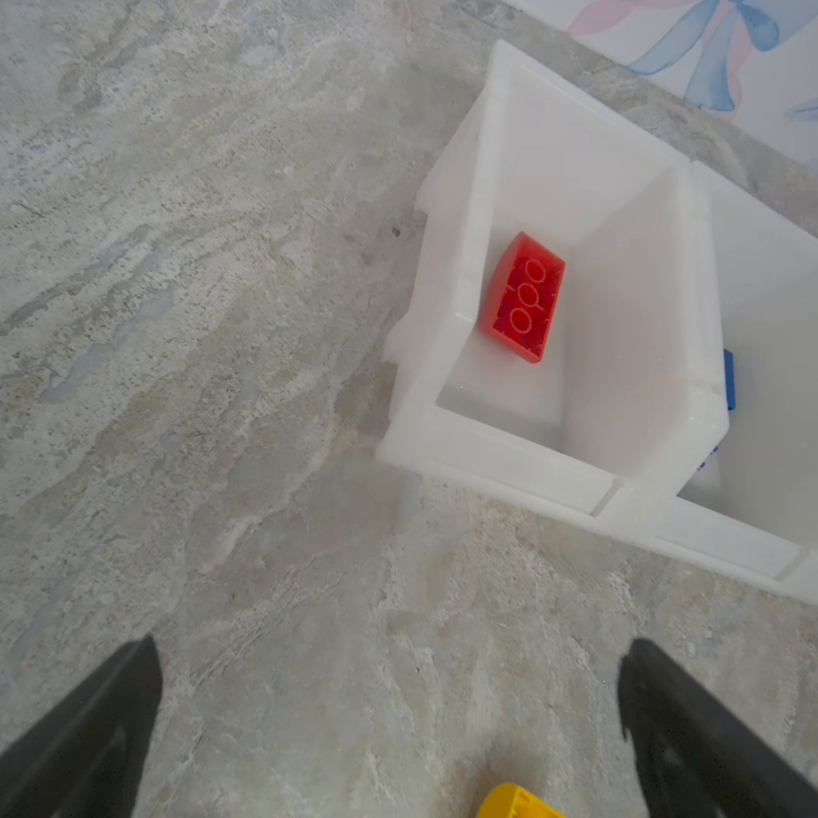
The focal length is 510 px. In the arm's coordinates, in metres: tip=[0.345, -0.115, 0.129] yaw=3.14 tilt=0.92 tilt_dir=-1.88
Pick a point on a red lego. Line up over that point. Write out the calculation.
Red lego: at (518, 309)
Where the gripper would land: (268, 635)
Error right in the image ≈ 0.112 m
Error up in the image ≈ 0.141 m
Image right, in the arm's axes = (cos(yaw), sin(yaw)) = (cos(3.14), sin(3.14)) = (-1.000, 0.002)
Image up, in the arm's axes = (-sin(yaw), cos(yaw)) = (-0.002, -1.000)
Move = error right × image right + error up × image up = 0.112 × (-1.000, 0.002) + 0.141 × (-0.002, -1.000) = (-0.112, -0.141) m
New position = tip + move = (0.345, -0.115) + (-0.112, -0.141) = (0.233, -0.256) m
Length of the move = √((-0.112)² + (-0.141)²) = 0.180 m
Already lined up (within 0.02 m)? 0.180 ≥ 0.02, so no
